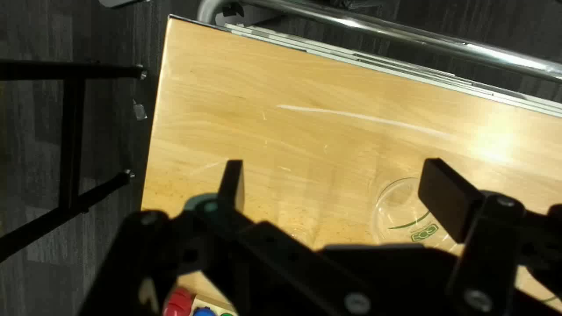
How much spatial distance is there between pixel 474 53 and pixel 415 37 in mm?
76

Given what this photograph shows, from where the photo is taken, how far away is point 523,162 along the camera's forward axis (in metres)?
0.39

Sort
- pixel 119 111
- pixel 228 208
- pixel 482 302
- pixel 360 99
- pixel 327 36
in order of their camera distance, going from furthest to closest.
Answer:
pixel 119 111 > pixel 327 36 > pixel 360 99 > pixel 228 208 > pixel 482 302

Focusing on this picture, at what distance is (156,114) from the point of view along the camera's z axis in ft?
1.48

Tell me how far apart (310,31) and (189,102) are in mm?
891

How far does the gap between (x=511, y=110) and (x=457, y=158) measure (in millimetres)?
82

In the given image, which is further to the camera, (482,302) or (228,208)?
(228,208)

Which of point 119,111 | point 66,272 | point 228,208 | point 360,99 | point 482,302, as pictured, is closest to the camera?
point 482,302

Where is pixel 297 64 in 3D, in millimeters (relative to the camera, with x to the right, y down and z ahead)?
(20, -121, 411)

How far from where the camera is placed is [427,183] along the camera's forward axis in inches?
6.13

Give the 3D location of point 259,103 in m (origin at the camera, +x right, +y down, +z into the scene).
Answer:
(-0.029, -0.074, 0.427)

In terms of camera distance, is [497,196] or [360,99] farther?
[360,99]

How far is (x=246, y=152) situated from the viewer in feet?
1.45

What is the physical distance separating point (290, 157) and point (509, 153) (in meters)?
0.27

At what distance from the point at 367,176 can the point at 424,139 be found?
0.08 metres

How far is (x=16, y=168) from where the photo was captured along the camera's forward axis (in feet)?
5.00

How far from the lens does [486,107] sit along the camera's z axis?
0.39 metres

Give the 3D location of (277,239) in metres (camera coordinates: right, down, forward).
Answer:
(-0.001, 0.022, 0.089)

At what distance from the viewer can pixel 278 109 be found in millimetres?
425

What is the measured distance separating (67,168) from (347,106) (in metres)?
1.19

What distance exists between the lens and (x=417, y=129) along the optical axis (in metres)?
0.41

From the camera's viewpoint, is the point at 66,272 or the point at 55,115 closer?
the point at 55,115

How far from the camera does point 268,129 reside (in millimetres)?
432
